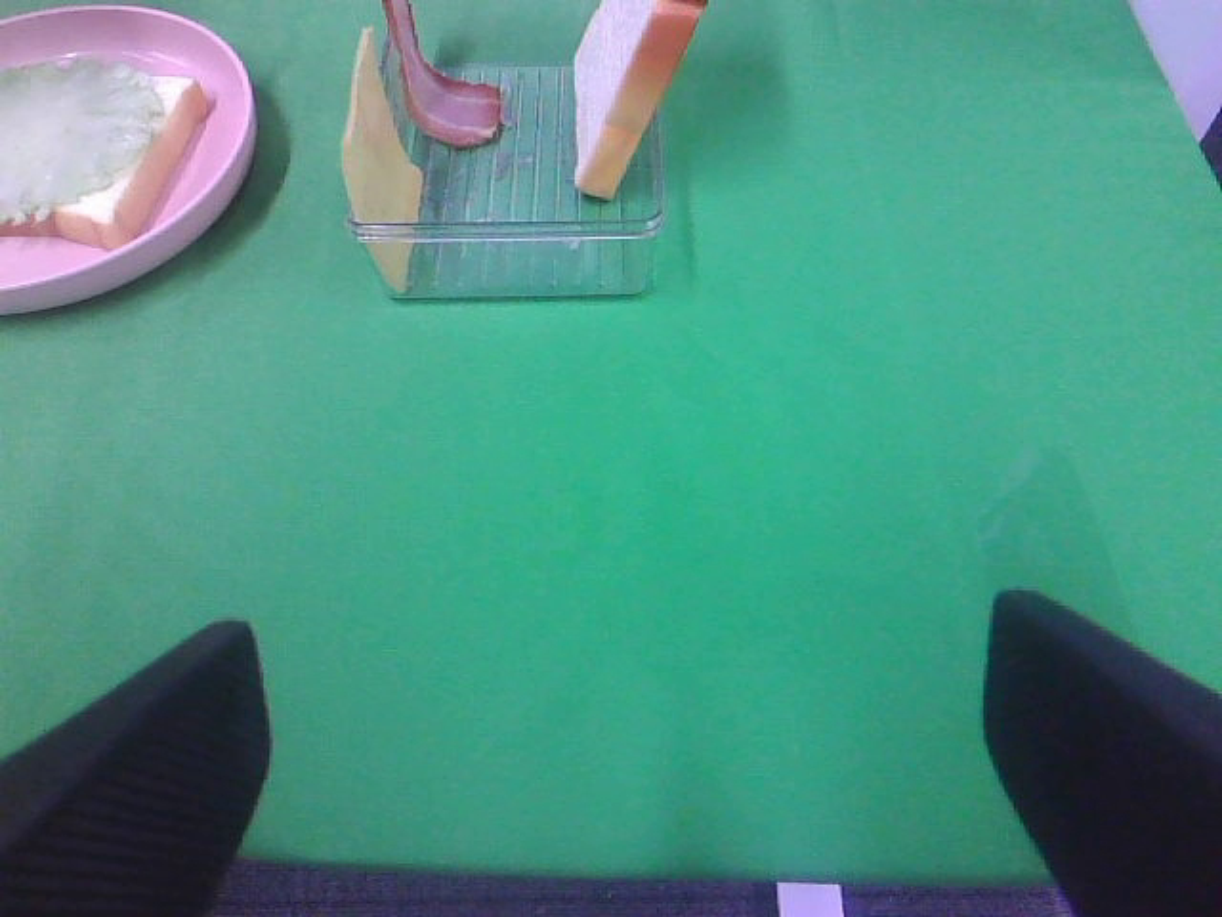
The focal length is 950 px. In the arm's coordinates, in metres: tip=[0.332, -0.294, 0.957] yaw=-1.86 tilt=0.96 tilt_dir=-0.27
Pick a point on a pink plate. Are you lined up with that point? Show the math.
Pink plate: pixel (44, 272)
Going straight down, the gripper lands at: (606, 913)
Offset right in the picture ≈ -0.256 m
Offset up in the picture ≈ 0.263 m
Picture right, in the arm's axes = (cos(yaw), sin(yaw)) = (cos(-1.86), sin(-1.86)) = (-0.285, -0.958)
Picture up, in the arm's axes = (-sin(yaw), cos(yaw)) = (0.958, -0.285)
Move = offset right * picture right + offset up * picture up = -0.256 * (-0.285, -0.958) + 0.263 * (0.958, -0.285) = (0.325, 0.170) m
New position = tip + move = (0.332, -0.294) + (0.325, 0.170) = (0.657, -0.124) m
Length of the move = sqrt(0.325^2 + 0.170^2) = 0.367 m
Lined up (within 0.02 m)? 0.367 >= 0.02, so no
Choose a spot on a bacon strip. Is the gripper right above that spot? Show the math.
Bacon strip: pixel (451, 109)
Going straight down, the gripper lands at: (606, 913)
Offset right in the picture ≈ -0.081 m
Offset up in the picture ≈ 0.377 m
Picture right, in the arm's axes = (cos(yaw), sin(yaw)) = (cos(-1.86), sin(-1.86)) = (-0.285, -0.958)
Picture up, in the arm's axes = (-sin(yaw), cos(yaw)) = (0.958, -0.285)
Move = offset right * picture right + offset up * picture up = -0.081 * (-0.285, -0.958) + 0.377 * (0.958, -0.285) = (0.384, -0.030) m
New position = tip + move = (0.332, -0.294) + (0.384, -0.030) = (0.716, -0.324) m
Length of the move = sqrt(0.384^2 + (-0.030)^2) = 0.385 m
Lined up (within 0.02 m)? 0.385 >= 0.02, so no
